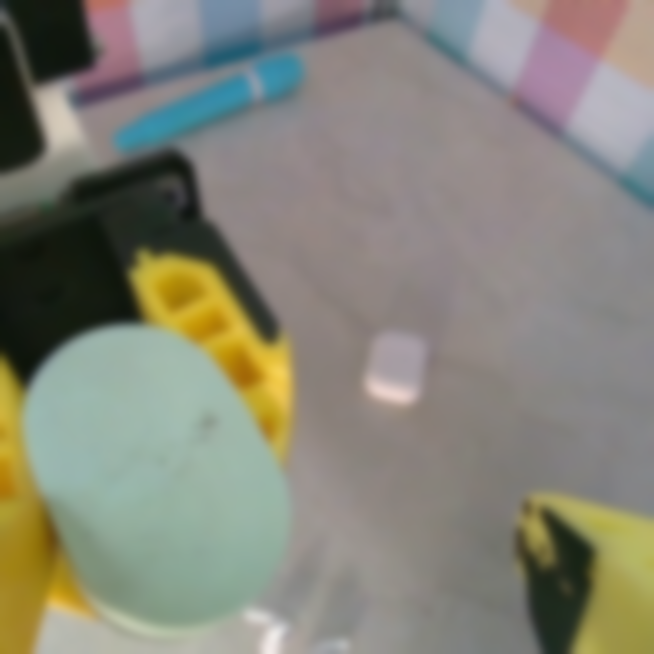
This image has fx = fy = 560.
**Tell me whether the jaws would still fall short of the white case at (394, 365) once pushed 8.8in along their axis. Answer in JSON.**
{"value": true}

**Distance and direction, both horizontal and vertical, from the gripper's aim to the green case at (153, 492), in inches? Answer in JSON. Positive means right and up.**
{"right_in": -0.9, "up_in": 0.3}

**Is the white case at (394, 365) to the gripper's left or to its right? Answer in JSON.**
{"value": "right"}

